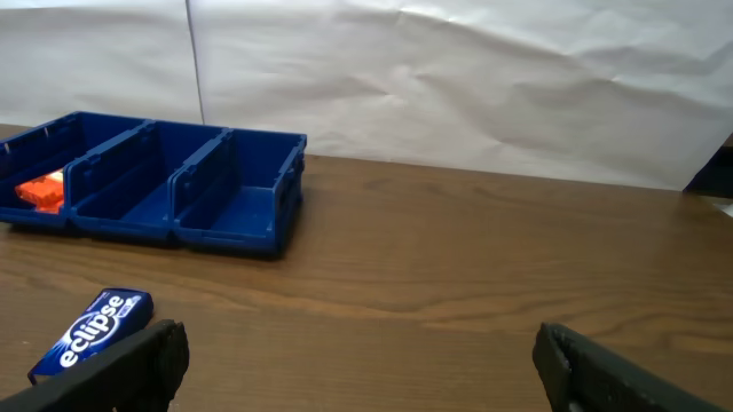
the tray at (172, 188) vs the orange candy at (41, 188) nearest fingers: The tray
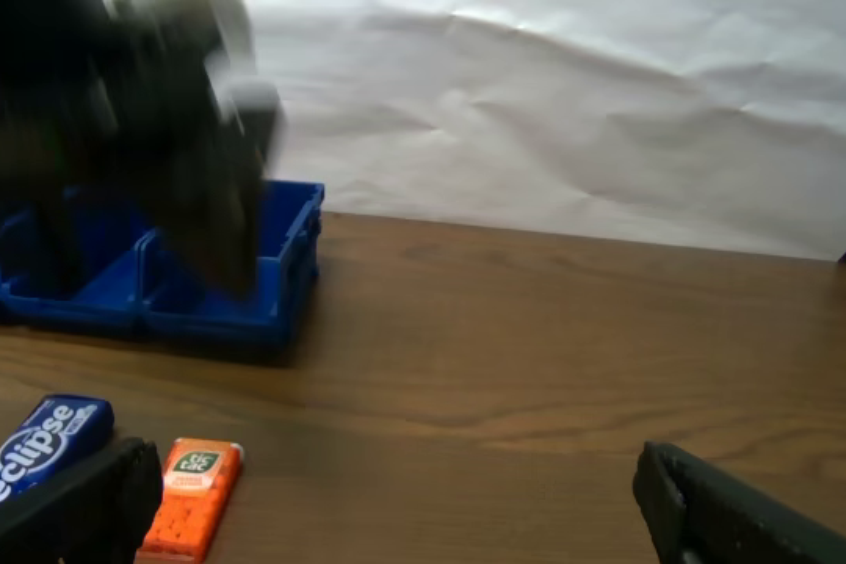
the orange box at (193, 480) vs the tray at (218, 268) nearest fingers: The tray
